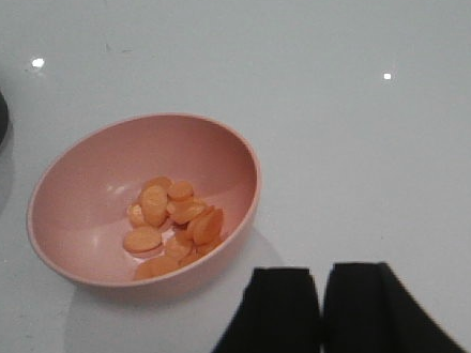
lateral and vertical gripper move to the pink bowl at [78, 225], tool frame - Left: 148mm, then down: 83mm.
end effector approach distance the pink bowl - 196mm.
